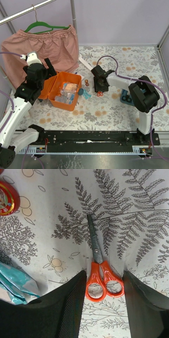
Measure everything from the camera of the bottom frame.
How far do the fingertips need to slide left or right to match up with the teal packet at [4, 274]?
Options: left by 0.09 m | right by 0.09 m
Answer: left by 0.09 m
